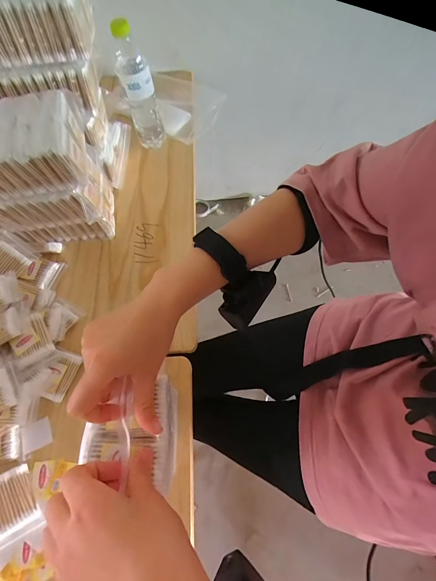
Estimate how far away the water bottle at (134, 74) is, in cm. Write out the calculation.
Edges: (114, 18), (159, 146)
Actual size ≈ 29.7 cm
Size in pixels = √((159 − 114)² + (146 − 18)²) = 136 px
Focal length ≈ 290 px
Distance from the camera = focal length × actual size ÷ size in pixels = 290 × 29.7 ÷ 136 = 63.3 cm
